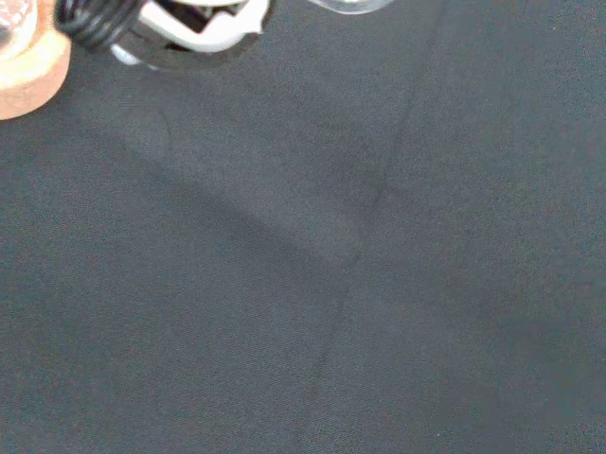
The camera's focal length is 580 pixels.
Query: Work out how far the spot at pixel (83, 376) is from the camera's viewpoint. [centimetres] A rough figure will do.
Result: 25cm, roughly.
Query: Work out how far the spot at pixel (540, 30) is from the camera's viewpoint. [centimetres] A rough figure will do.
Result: 47cm, roughly.
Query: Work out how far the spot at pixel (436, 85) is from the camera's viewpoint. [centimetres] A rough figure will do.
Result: 40cm, roughly.
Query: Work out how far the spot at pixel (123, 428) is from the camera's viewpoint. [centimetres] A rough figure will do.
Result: 25cm, roughly.
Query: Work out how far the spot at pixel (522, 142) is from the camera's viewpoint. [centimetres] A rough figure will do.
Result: 42cm, roughly.
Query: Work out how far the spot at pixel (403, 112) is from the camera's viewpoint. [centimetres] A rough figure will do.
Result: 38cm, roughly.
